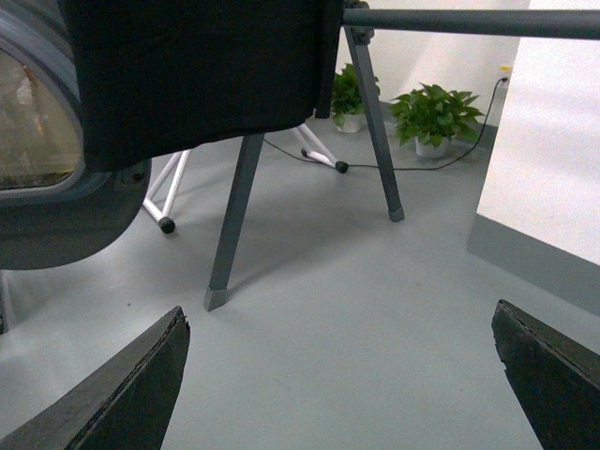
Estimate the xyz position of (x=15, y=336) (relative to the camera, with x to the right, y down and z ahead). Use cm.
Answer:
(-65.0, 24.3, 84.4)

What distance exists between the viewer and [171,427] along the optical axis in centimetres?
8.2

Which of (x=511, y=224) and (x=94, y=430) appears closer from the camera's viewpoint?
(x=94, y=430)

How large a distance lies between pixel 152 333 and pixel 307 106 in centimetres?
64.3

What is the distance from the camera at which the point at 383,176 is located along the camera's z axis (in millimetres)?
1111

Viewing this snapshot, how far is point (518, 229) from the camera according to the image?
3.109ft

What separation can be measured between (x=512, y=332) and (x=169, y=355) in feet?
0.270

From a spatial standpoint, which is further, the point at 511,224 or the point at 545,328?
the point at 511,224

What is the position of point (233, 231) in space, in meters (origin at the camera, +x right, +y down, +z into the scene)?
(-0.148, 0.004, 0.833)

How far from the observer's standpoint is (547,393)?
3.14 inches

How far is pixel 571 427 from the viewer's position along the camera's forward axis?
74 millimetres

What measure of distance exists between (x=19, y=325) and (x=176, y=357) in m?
1.024

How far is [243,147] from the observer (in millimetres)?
761

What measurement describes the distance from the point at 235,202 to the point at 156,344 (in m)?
0.733

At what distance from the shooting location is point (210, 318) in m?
0.873

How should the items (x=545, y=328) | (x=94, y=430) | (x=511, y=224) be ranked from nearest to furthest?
1. (x=94, y=430)
2. (x=545, y=328)
3. (x=511, y=224)

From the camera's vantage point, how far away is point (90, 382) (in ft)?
0.241

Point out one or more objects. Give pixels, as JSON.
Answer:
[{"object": "white wall block", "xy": [553, 170]}]
